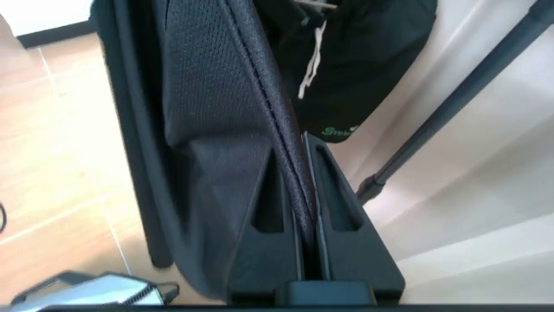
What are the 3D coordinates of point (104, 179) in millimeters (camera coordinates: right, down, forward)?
(-720, 99, 1155)

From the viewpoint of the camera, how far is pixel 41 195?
42.35 inches

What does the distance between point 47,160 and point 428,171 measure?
1.41 m

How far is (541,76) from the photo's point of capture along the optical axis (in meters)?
0.41

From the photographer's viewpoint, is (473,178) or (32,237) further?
(32,237)

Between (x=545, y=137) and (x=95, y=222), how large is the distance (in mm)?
1324

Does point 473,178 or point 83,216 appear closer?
point 473,178

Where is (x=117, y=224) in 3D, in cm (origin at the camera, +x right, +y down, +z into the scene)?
(-61.9, 26.5, 107.5)

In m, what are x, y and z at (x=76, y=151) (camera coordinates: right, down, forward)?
(-0.865, -0.022, 1.190)

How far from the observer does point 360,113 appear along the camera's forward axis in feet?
2.02

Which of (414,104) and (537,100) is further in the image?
(414,104)

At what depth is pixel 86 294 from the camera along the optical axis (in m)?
0.74

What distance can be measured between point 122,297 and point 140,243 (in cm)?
30.9

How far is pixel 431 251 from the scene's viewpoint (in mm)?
775

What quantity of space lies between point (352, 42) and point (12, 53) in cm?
171.1

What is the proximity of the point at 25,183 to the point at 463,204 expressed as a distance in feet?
4.92

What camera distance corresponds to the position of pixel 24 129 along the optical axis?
46.84 inches

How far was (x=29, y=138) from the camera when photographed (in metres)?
1.18

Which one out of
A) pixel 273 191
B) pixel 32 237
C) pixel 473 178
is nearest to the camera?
pixel 273 191

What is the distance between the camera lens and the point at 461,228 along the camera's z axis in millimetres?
653

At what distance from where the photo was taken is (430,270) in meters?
0.81

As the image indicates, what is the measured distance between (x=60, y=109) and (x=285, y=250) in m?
1.57

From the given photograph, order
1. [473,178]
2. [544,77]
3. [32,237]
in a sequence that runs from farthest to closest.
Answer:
1. [32,237]
2. [473,178]
3. [544,77]
